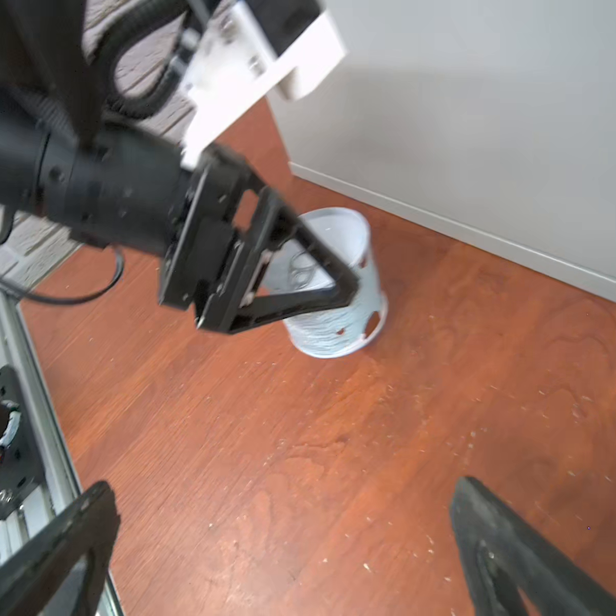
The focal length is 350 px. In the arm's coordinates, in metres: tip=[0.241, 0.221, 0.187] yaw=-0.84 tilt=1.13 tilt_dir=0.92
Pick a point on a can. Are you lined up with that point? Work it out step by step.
Can: at (334, 324)
Spot straight below the gripper: (377, 540)
Offset right in the picture ≈ 0.006 m, after correcting for the viewing angle (in raw pixels, the point is left of the landing spot)
Offset up in the picture ≈ 0.098 m
Picture right, in the arm's axes = (cos(yaw), sin(yaw)) = (cos(-0.84), sin(-0.84)) = (0.667, -0.745)
Picture up, in the arm's axes = (-sin(yaw), cos(yaw)) = (0.745, 0.667)
Move = offset right × picture right + offset up × picture up = 0.006 × (0.667, -0.745) + 0.098 × (0.745, 0.667) = (0.077, 0.061) m
New position = tip + move = (0.241, 0.221) + (0.077, 0.061) = (0.318, 0.282) m
Distance to move = √(0.077² + 0.061²) = 0.098 m
Lined up (within 0.02 m)? 0.098 ≥ 0.02, so no
